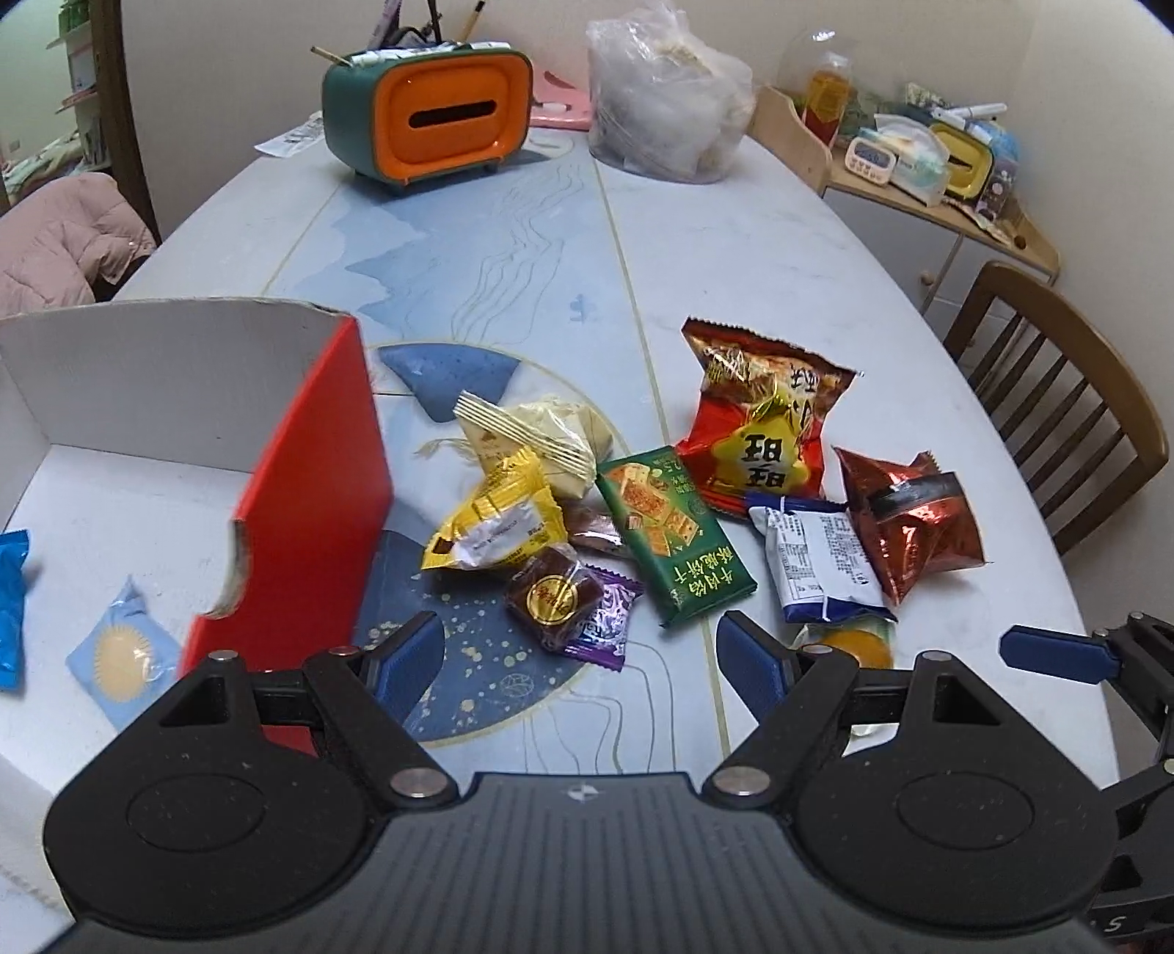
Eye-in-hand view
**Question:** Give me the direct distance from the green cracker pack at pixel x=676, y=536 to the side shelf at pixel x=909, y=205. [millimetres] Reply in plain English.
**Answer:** The segment joining the green cracker pack at pixel x=676, y=536 and the side shelf at pixel x=909, y=205 has a length of 755 mm.

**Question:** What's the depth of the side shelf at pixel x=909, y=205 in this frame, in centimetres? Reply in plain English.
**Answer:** In camera coordinates, the side shelf at pixel x=909, y=205 has a depth of 64.0 cm.

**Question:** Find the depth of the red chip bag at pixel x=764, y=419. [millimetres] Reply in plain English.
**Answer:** The red chip bag at pixel x=764, y=419 lies at roughly 247 mm from the camera.

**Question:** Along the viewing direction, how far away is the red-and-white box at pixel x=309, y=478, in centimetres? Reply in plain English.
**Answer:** The camera is separated from the red-and-white box at pixel x=309, y=478 by 15.9 cm.

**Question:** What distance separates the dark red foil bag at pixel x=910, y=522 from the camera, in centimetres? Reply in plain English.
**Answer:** The depth of the dark red foil bag at pixel x=910, y=522 is 23.2 cm.

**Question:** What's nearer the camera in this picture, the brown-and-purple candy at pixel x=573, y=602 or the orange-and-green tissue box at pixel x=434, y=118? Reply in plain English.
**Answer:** In the comparison between the brown-and-purple candy at pixel x=573, y=602 and the orange-and-green tissue box at pixel x=434, y=118, the closer to the camera is the brown-and-purple candy.

